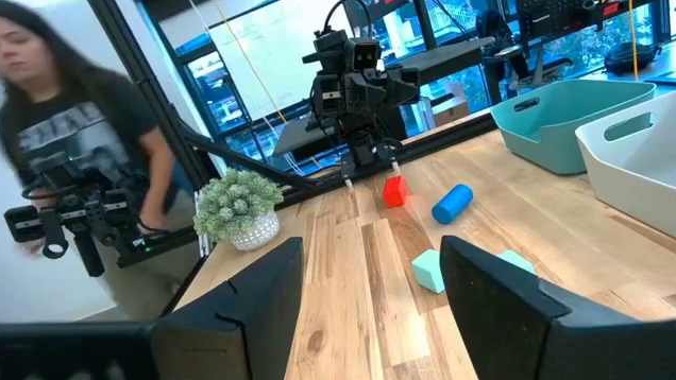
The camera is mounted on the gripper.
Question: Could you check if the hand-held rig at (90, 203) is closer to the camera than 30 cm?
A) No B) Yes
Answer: A)

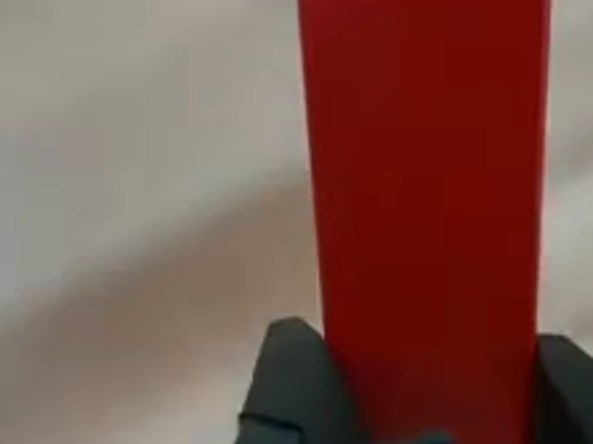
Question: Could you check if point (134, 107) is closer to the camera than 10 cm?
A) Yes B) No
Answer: B)

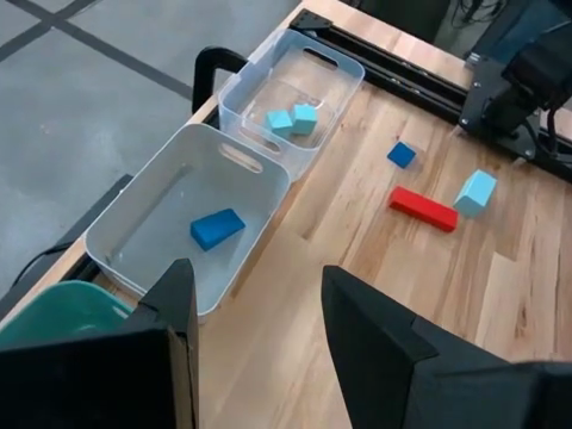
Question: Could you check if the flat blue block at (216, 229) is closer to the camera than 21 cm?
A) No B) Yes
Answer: A)

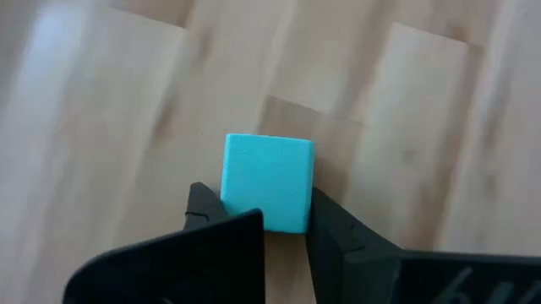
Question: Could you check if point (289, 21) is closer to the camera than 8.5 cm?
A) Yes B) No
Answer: B)

